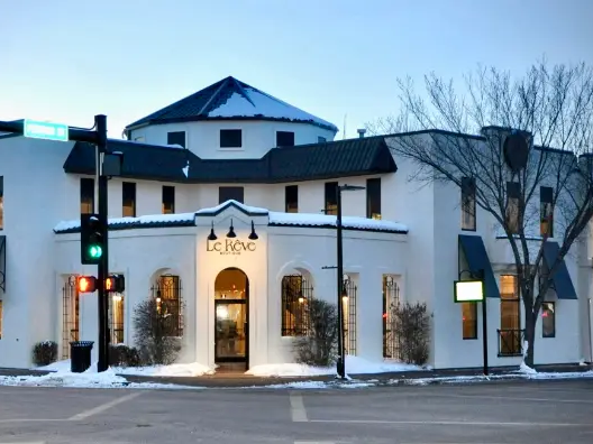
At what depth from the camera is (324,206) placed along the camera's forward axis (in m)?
43.2

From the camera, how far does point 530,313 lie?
124 feet

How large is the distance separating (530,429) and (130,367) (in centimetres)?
2090

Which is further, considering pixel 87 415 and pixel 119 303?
pixel 119 303

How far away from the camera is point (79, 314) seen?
39.9 m

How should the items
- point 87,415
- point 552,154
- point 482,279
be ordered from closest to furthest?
point 87,415
point 482,279
point 552,154

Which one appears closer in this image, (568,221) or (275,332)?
(275,332)

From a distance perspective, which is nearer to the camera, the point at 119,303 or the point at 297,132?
the point at 119,303

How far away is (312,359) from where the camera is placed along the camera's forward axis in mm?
37219

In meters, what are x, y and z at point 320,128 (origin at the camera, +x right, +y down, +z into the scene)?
(1.06, -4.11, 48.14)

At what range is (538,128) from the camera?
38.0m

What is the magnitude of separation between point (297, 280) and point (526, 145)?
9.23 metres

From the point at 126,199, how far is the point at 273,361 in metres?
9.83

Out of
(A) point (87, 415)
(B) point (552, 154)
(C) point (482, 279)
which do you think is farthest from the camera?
(B) point (552, 154)

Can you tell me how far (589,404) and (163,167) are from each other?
23.2 meters

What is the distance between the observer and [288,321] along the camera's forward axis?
38.1 metres

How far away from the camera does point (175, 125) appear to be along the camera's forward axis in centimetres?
4634

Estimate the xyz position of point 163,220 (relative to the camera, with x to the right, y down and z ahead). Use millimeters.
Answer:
(-4622, -59, 38040)

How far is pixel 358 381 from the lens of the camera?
107ft

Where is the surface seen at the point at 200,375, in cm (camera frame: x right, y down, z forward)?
(-315, 503, 3596)

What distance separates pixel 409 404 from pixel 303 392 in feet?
16.3

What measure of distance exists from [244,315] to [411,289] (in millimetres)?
6397

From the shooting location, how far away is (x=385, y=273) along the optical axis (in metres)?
40.3
